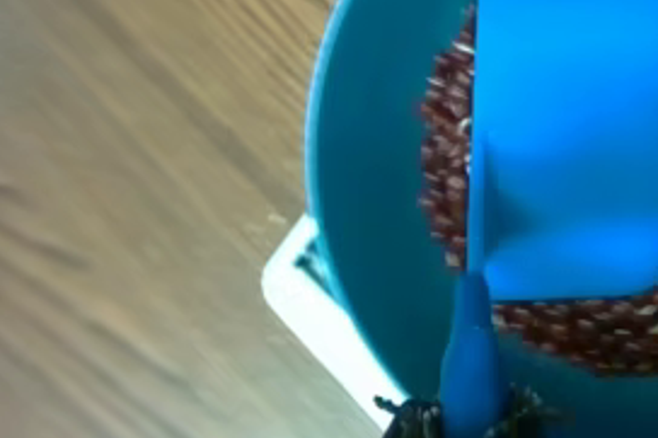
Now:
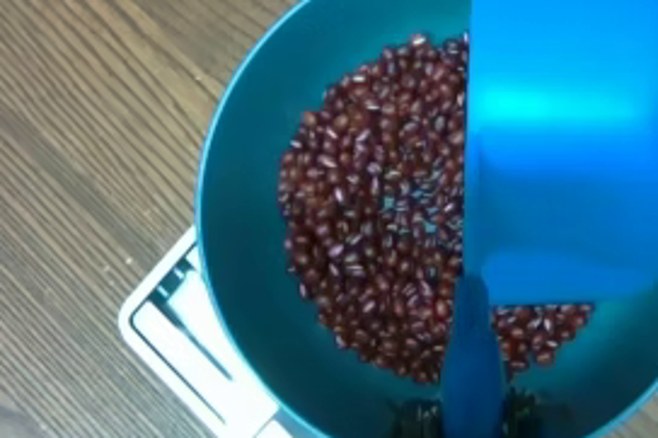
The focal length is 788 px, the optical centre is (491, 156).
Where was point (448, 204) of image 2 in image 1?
hidden
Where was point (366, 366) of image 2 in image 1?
[531, 352]
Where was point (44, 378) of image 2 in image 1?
[202, 344]
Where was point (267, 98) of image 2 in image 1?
[391, 22]
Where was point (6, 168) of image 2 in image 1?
[153, 121]
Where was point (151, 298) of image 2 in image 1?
[297, 262]
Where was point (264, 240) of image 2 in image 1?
[401, 199]
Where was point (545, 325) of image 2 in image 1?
out of view
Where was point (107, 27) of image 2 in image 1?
out of view
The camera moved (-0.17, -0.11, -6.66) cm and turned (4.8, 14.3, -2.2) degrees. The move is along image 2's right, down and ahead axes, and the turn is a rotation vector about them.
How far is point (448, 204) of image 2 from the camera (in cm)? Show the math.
Same point in image 1: hidden, so can't triangulate
Depth ≈ 29.1 cm
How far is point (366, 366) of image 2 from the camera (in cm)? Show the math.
Same point in image 1: (531, 352)
Lens distortion: small
Without the rotation = (531, 352) rotated by (-4.8, -14.3, 2.2) degrees = (321, 426)
Disparity in y = 426 − 366 = 60 px
Pixels from centre = 426 − 156 = 270 px
Depth = (focal length × move down − pixels from centre × move ahead) / disparity = (788 × (-0.11) − 270 × (-6.66)) / 60 = (-86.68 − (-1798.2)) / 60 = 1711.52 / 60 = 28.5 cm
